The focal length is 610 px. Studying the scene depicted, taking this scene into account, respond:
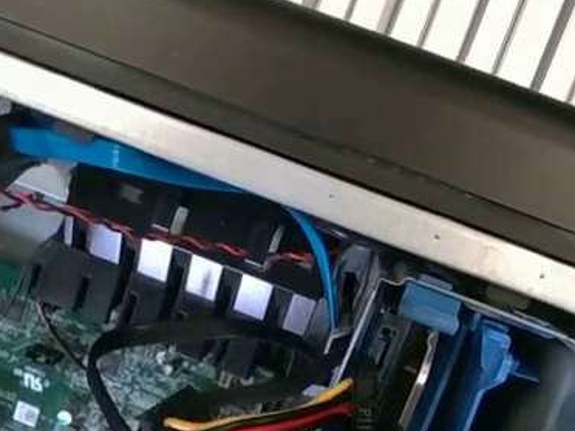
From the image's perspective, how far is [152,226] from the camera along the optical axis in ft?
0.736

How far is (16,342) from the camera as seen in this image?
1.102 ft

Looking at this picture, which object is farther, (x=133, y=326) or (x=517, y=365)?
(x=133, y=326)

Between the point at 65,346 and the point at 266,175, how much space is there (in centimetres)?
21.1

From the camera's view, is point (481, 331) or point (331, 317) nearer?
point (481, 331)

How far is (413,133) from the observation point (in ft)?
0.494

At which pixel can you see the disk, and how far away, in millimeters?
(478, 373), 194 millimeters

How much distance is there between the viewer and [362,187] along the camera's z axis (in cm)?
15.5

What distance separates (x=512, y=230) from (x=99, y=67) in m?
0.113

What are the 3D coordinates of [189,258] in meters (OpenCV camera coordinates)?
(-0.038, 0.017, 0.236)

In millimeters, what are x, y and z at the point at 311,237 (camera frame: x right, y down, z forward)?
(8, 8, 211)

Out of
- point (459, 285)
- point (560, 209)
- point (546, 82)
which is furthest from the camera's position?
point (546, 82)

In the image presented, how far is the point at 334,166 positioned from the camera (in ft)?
0.506

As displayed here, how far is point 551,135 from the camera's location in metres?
0.149

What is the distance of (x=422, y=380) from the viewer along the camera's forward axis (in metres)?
0.177

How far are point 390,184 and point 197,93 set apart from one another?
2.12 inches

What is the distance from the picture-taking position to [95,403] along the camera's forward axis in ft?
1.089

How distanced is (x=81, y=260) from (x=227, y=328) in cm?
6.5
